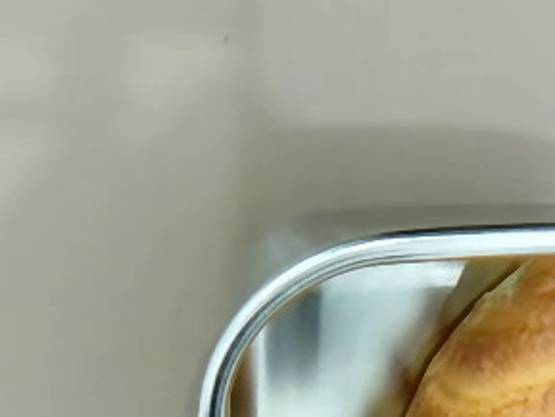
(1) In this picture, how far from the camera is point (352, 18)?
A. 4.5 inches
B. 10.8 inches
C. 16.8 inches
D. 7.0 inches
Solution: D
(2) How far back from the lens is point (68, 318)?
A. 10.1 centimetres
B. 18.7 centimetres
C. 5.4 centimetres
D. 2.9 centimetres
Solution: B
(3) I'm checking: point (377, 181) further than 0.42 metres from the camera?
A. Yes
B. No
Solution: B
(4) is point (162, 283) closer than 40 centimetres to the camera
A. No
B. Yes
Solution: B
